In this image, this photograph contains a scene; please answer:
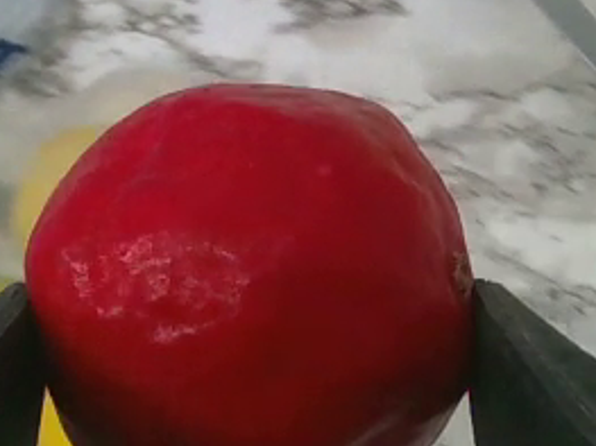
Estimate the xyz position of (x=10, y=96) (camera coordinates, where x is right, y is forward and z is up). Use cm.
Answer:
(-17.8, 54.7, 7.9)

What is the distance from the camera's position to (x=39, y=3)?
0.49m

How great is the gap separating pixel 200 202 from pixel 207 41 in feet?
1.20

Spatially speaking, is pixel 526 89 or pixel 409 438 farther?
pixel 526 89

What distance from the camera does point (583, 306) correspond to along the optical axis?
0.35 meters

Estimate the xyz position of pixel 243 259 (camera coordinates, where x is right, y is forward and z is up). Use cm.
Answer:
(-0.7, 11.5, -0.5)

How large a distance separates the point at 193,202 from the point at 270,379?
2.5cm

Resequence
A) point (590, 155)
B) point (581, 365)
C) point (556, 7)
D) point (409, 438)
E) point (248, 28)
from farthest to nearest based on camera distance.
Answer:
point (248, 28), point (590, 155), point (556, 7), point (409, 438), point (581, 365)

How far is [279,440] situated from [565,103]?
28.2cm

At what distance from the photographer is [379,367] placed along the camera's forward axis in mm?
121

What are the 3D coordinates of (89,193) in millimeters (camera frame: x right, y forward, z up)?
(-29, 125, 4)

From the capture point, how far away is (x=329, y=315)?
0.386 feet

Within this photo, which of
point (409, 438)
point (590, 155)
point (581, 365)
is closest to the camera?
point (581, 365)

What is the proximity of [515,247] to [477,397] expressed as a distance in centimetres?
24.3

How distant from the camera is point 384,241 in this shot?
12.2 centimetres

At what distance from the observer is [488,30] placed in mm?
386

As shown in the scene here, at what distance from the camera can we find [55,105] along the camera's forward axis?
52.4 cm

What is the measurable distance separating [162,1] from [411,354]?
404 millimetres

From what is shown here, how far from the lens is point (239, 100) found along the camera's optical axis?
13.2 cm

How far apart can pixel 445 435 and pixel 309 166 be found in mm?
277

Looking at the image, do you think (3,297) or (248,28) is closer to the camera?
(3,297)

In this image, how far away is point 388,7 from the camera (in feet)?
1.36

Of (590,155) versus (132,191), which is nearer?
(132,191)
